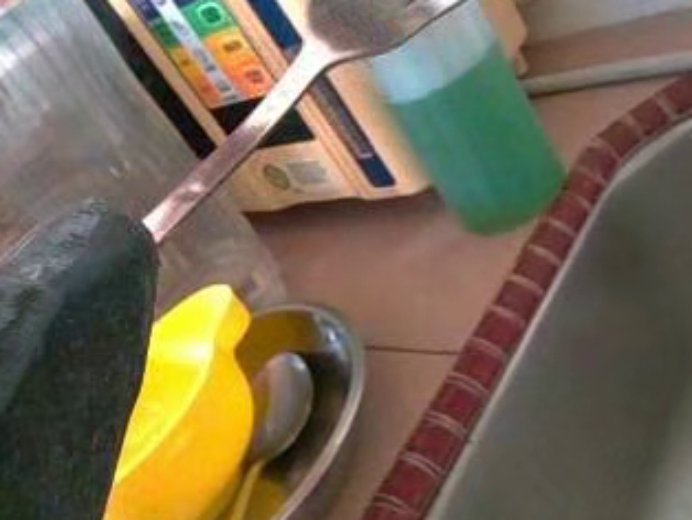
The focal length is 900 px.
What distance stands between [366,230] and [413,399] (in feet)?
0.48

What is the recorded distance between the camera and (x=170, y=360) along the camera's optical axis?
388mm

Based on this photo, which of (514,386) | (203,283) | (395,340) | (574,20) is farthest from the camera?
(574,20)

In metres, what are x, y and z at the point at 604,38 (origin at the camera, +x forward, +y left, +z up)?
(0.514, -0.155, 0.132)

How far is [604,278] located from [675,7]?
0.607ft

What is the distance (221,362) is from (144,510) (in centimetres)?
6.2

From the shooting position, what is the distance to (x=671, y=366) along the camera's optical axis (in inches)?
17.52

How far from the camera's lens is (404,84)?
1.258 feet

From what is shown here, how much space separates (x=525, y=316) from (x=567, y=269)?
3.5cm

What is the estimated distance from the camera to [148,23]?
1.524 ft

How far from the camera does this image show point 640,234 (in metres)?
0.43

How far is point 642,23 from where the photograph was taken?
503 millimetres

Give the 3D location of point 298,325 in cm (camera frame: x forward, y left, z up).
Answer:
(40.4, 2.1, -2.9)

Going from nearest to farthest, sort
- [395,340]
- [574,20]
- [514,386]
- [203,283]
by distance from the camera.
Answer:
[514,386]
[395,340]
[203,283]
[574,20]

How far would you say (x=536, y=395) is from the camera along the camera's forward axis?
374 mm

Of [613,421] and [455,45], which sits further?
[613,421]

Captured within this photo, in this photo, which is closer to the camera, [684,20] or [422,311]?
[422,311]

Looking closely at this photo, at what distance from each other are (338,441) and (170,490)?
0.209 feet

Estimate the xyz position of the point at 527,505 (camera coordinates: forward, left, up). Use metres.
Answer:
(0.364, -0.074, -0.099)

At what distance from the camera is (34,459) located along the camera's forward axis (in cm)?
7.0

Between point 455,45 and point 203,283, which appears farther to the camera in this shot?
point 203,283

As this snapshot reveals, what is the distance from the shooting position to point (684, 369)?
45.0 centimetres

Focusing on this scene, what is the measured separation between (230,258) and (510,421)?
0.17 m
